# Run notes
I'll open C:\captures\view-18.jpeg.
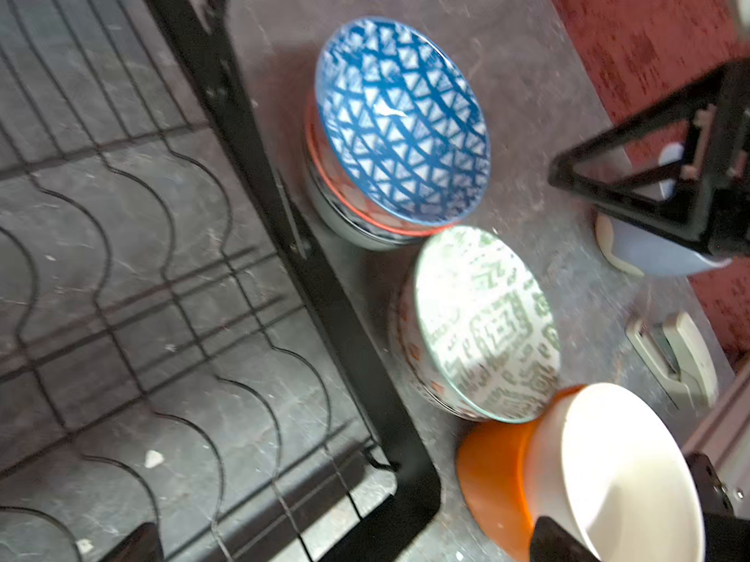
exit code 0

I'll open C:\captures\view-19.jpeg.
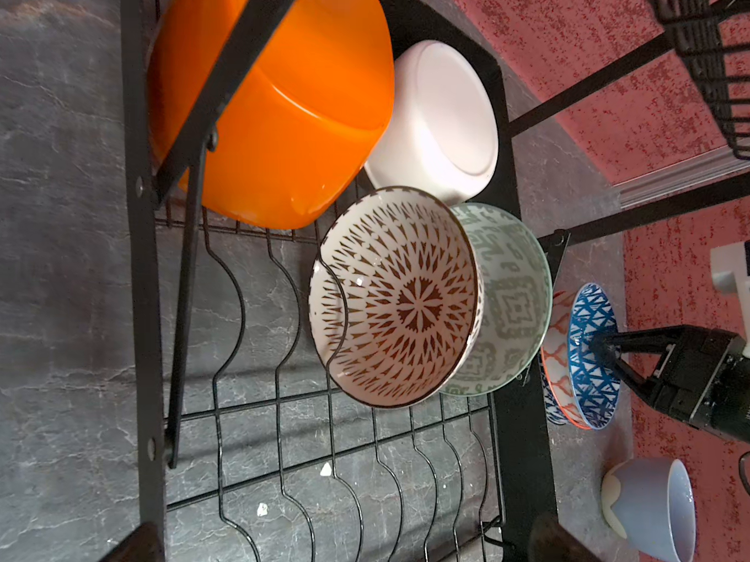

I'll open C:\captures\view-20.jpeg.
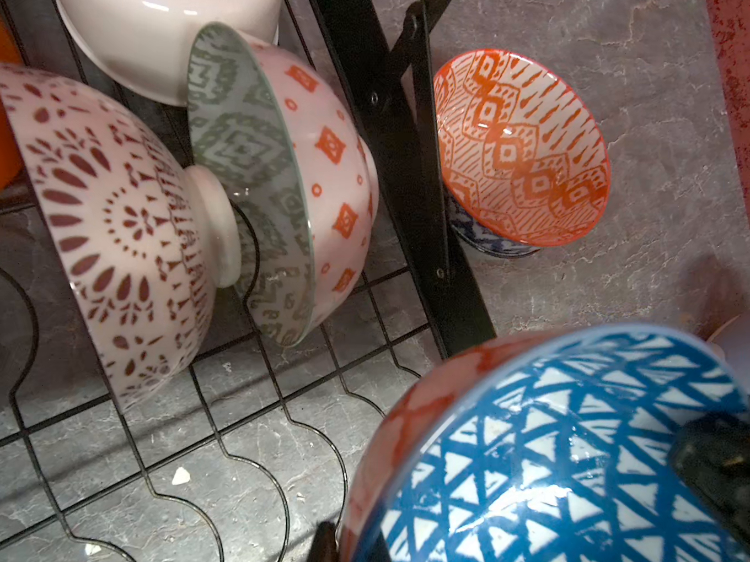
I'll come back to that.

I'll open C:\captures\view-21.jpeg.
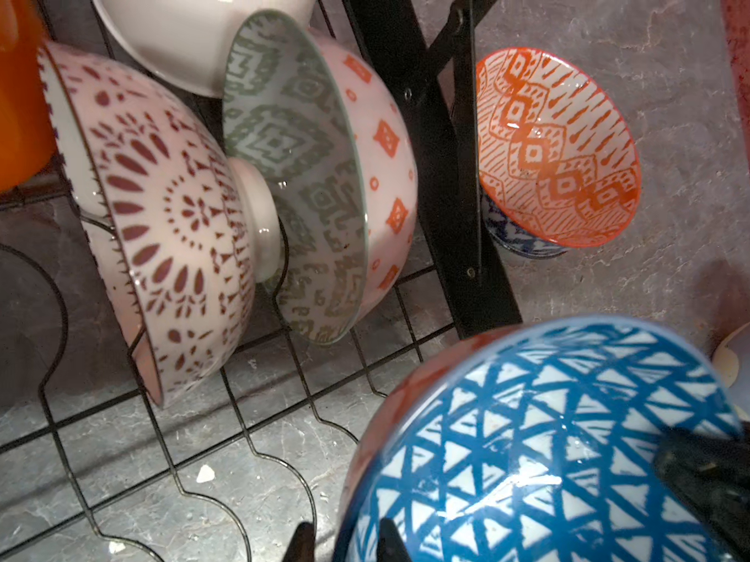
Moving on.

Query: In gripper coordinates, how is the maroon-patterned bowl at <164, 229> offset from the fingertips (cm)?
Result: 4.5 cm left, 6.6 cm up, 3.4 cm forward
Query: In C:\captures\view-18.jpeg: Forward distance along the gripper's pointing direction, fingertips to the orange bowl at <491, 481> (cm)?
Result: About 11.1 cm
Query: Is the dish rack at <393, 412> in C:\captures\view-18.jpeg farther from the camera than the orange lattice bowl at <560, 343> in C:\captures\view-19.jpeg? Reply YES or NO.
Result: NO
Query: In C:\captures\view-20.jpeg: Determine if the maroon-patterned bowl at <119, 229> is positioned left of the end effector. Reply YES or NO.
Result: YES
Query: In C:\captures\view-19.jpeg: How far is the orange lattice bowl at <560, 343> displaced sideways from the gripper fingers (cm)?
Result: 17.1 cm right
